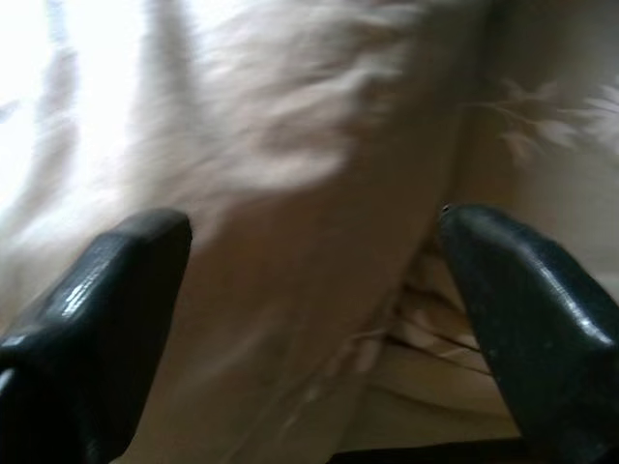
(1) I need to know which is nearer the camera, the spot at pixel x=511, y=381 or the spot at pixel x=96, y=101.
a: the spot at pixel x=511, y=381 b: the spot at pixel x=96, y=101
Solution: a
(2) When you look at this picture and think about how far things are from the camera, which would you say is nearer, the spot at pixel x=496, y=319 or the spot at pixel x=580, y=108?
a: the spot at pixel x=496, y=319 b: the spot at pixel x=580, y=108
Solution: a
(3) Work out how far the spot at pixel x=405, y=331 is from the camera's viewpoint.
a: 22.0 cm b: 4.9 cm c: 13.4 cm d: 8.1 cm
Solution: a
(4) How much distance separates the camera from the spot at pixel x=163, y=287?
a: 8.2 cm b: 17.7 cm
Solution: a
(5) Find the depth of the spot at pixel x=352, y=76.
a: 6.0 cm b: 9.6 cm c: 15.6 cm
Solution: c
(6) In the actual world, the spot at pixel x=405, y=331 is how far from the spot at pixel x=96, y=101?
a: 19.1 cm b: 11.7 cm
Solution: a
